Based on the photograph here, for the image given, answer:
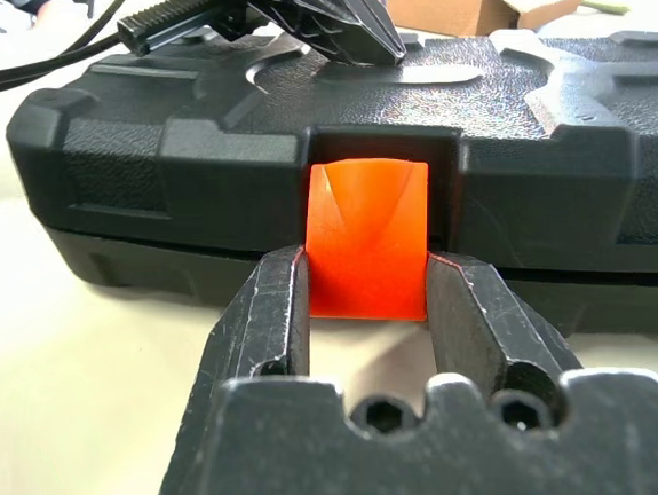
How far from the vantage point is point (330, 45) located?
0.16 metres

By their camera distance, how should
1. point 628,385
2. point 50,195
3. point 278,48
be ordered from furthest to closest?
point 278,48 > point 50,195 > point 628,385

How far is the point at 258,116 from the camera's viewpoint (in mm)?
122

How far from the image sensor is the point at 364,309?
0.11m

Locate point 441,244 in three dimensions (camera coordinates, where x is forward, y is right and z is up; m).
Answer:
(0.112, 0.028, 0.001)

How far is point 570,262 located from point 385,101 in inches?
2.53

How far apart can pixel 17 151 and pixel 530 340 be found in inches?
5.27

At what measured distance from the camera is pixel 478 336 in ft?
0.23

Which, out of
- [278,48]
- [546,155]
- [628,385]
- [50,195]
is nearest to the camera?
[628,385]

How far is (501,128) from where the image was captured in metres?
0.11

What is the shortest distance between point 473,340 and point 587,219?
0.164 ft

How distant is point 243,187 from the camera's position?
0.360ft

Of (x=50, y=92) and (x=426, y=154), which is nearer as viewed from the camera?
(x=426, y=154)

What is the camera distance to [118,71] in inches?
6.41

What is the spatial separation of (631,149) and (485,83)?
0.06 meters

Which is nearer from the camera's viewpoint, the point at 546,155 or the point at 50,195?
the point at 546,155

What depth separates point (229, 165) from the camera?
0.355 feet

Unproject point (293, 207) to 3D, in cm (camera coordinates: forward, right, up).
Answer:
(10.8, -0.8, 0.9)

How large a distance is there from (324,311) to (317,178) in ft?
0.10

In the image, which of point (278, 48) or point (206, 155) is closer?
point (206, 155)

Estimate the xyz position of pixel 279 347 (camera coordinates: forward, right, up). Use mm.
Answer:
(64, -7, -14)

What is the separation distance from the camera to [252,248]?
11.9 cm
